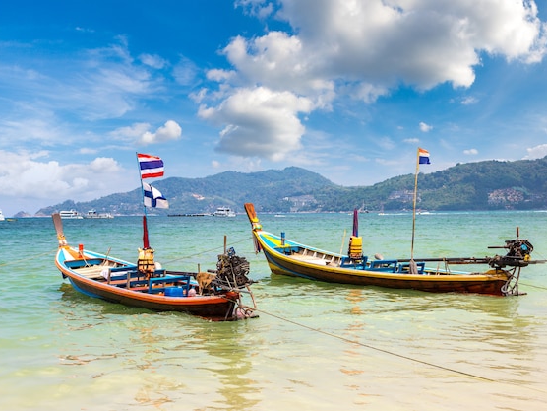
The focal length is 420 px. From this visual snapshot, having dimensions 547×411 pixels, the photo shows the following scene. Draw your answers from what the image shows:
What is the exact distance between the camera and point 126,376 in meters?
8.51

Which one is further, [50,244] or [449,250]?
[50,244]

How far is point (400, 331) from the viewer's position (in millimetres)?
12257

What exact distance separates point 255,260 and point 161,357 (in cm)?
2455

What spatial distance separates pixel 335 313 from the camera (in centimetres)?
1487

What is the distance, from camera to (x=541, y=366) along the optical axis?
9.14 metres

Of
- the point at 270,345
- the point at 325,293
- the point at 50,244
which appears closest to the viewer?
the point at 270,345

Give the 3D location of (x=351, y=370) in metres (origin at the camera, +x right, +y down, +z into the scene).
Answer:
(1.66, 3.51, 8.91)

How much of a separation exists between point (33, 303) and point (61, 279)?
7.52 meters

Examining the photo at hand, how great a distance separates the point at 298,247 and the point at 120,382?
20.0 meters

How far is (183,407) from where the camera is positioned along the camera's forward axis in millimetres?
7027

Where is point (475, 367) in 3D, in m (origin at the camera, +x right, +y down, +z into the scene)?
(4.32, 3.46, 9.01)

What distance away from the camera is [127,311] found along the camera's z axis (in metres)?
14.6

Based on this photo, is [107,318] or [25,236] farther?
[25,236]

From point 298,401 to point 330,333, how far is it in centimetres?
500

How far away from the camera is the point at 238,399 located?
7.34 meters

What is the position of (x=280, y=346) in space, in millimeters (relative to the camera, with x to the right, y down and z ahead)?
(185, 3621, 10687)

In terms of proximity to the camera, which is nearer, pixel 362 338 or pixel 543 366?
pixel 543 366

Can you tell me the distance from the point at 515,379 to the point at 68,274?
16.9 metres

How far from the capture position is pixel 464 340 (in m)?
11.2

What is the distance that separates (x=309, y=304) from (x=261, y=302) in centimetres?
203

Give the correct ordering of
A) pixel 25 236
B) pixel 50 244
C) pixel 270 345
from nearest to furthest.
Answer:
pixel 270 345, pixel 50 244, pixel 25 236

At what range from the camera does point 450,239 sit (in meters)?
51.3
